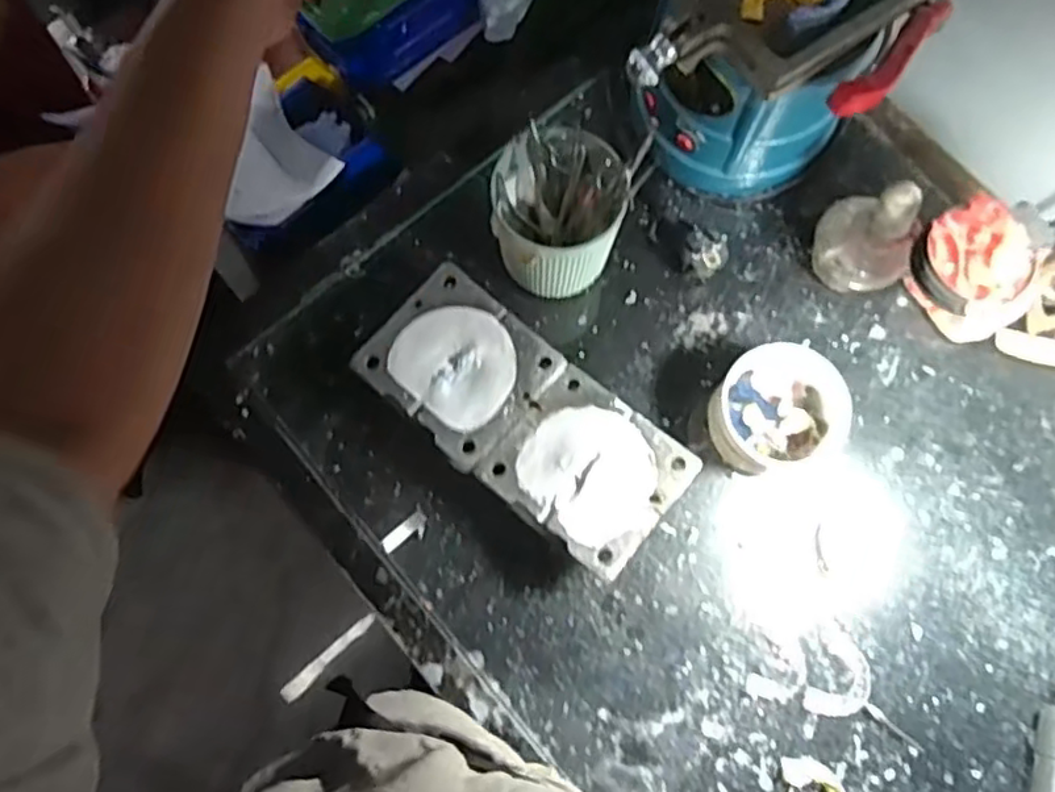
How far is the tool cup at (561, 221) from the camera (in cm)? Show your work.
Edges: (560, 125), (560, 299)
Physical size ~ 13.5 cm
Size in pixels = 299 - 125 = 174 px
Focal length ~ 760 px
Distance from the camera = focal length * physical size / size in pixels = 760 * 13.5 / 174 = 59.0 cm
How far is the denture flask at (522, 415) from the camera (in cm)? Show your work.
Edges: (390, 316), (654, 528)
Physical size ~ 26.3 cm
Size in pixels = sqrt((654 - 390)**2 + (528 - 316)**2) = 339 px
Distance from the camera = focal length * physical size / size in pixels = 760 * 26.3 / 339 = 59.0 cm
